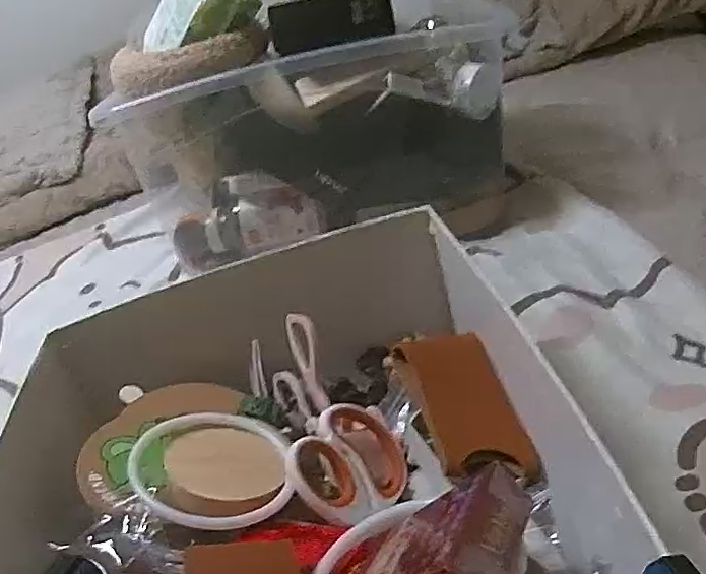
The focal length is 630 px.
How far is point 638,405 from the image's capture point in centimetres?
34.4

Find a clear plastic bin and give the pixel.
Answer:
(310, 128)

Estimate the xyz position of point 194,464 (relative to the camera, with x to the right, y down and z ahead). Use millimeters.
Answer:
(-79, 86, 293)

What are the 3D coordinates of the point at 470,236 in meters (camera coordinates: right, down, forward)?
(0.108, -0.048, 0.575)

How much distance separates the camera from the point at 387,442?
0.314m

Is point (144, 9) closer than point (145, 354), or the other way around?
point (145, 354)

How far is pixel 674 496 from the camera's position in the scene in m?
0.282

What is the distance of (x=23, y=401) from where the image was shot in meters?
0.318

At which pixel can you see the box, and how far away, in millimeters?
(509,337), 277 millimeters

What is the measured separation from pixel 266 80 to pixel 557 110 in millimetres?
442

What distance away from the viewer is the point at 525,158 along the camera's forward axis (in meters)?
0.673

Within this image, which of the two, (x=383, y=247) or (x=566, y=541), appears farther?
(x=383, y=247)

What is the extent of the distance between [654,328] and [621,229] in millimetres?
131

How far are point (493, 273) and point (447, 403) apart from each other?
0.741 ft

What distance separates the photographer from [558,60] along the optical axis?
3.057 feet

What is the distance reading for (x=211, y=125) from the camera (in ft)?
1.741

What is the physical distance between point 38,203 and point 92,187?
9.4 centimetres

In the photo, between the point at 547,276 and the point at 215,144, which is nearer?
the point at 547,276

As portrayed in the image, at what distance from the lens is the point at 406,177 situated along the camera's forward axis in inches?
21.79
